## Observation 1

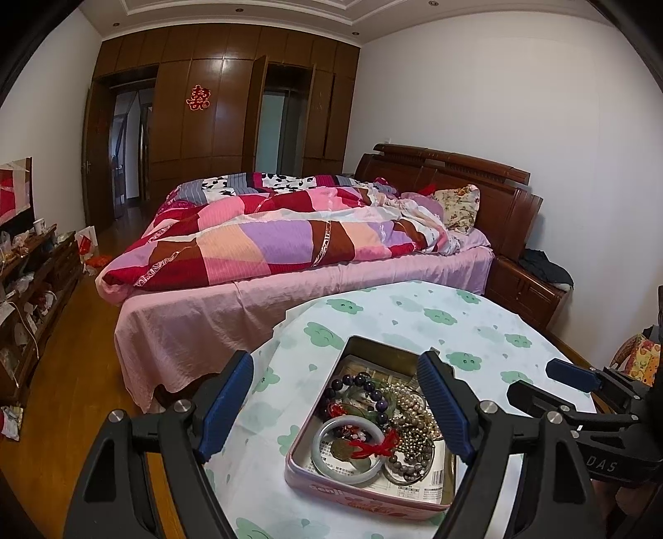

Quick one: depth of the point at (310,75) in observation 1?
The depth of the point at (310,75) in observation 1 is 2331mm.
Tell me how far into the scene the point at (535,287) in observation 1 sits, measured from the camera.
The estimated depth of the point at (535,287) in observation 1 from the camera is 1158mm.
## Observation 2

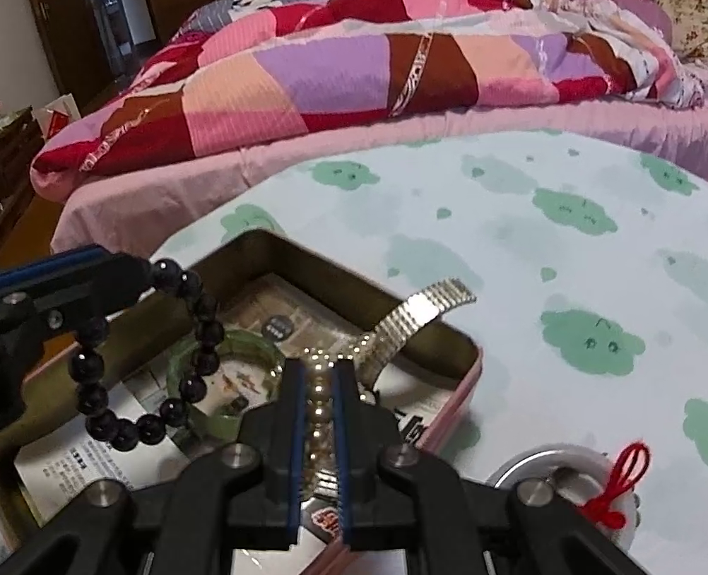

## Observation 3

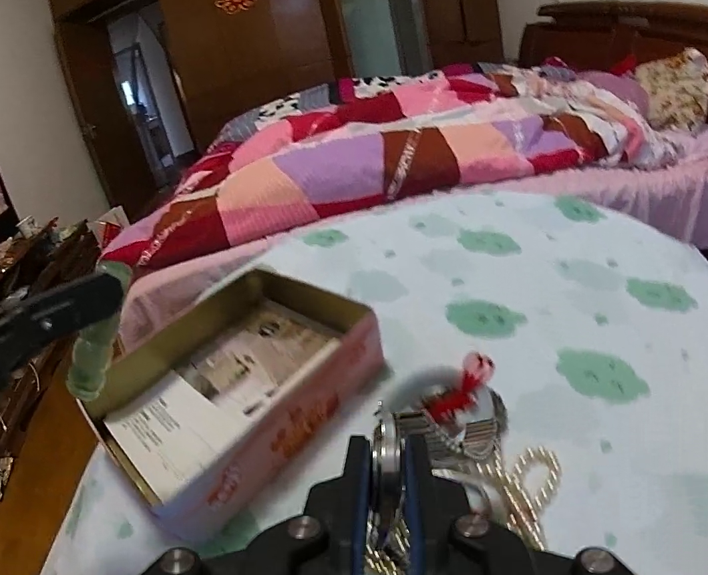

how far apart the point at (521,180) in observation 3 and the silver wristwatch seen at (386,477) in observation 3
Going straight from the point at (521,180) in observation 3 to the silver wristwatch seen at (386,477) in observation 3 covers 980mm.
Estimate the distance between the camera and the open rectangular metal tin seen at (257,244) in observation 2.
The open rectangular metal tin seen at (257,244) in observation 2 lies at roughly 247mm from the camera.
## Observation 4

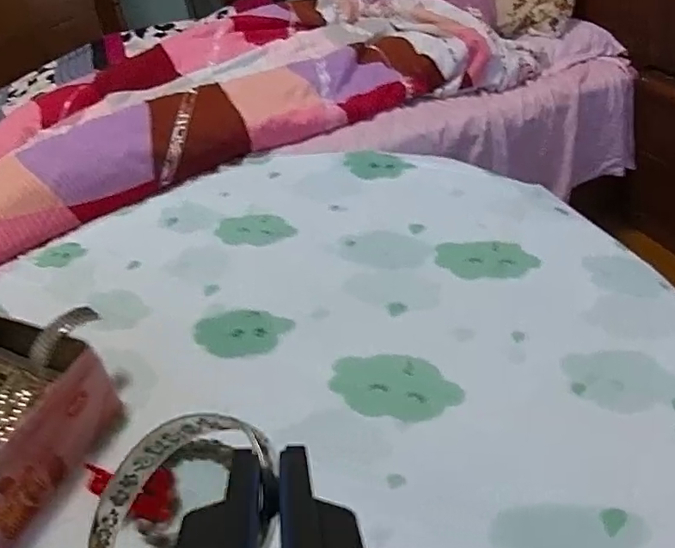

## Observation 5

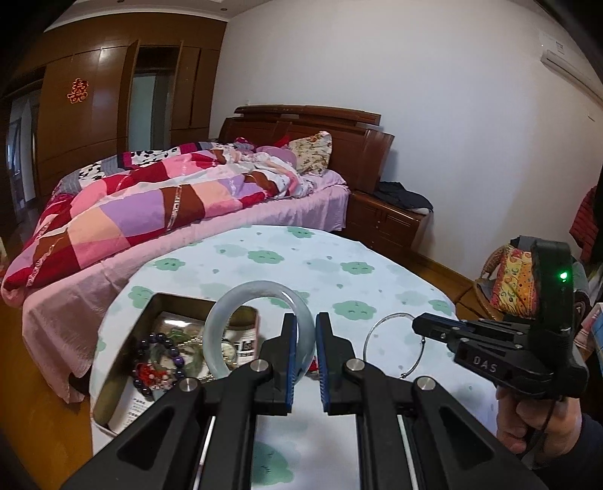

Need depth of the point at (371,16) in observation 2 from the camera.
As far as I can tell, the point at (371,16) in observation 2 is 901mm from the camera.
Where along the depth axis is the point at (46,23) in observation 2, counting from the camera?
The point at (46,23) in observation 2 appears at a camera distance of 2108mm.
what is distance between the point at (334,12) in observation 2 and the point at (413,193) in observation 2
The distance from the point at (334,12) in observation 2 to the point at (413,193) in observation 2 is 826mm.
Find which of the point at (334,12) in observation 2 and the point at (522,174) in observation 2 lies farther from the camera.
Between the point at (334,12) in observation 2 and the point at (522,174) in observation 2, the more distant from the lens is the point at (334,12) in observation 2.
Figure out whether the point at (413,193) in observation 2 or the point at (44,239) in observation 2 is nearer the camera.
Of the point at (44,239) in observation 2 and the point at (413,193) in observation 2, the shallower in depth is the point at (413,193) in observation 2.
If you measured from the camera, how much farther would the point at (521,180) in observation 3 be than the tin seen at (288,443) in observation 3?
The extra depth of the point at (521,180) in observation 3 over the tin seen at (288,443) in observation 3 is 698mm.
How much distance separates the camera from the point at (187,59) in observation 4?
The scene depth at the point at (187,59) in observation 4 is 1140mm.
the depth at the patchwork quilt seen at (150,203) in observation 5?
Looking through the camera, the patchwork quilt seen at (150,203) in observation 5 is about 711mm away.
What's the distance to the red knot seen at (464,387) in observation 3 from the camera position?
In camera coordinates, the red knot seen at (464,387) in observation 3 has a depth of 231mm.
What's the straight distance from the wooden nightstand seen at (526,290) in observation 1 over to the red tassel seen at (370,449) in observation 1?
In the real scene, the wooden nightstand seen at (526,290) in observation 1 and the red tassel seen at (370,449) in observation 1 are separated by 1511mm, point to point.
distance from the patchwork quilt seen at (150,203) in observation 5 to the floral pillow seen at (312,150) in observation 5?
The vector from the patchwork quilt seen at (150,203) in observation 5 to the floral pillow seen at (312,150) in observation 5 has a length of 1253mm.
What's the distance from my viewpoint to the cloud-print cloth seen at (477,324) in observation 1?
The scene depth at the cloud-print cloth seen at (477,324) in observation 1 is 460mm.
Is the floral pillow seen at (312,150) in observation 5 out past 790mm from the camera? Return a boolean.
True
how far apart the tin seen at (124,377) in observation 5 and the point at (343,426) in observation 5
Measured in 3D, the distance from the tin seen at (124,377) in observation 5 to the point at (343,426) in observation 5 is 247mm.
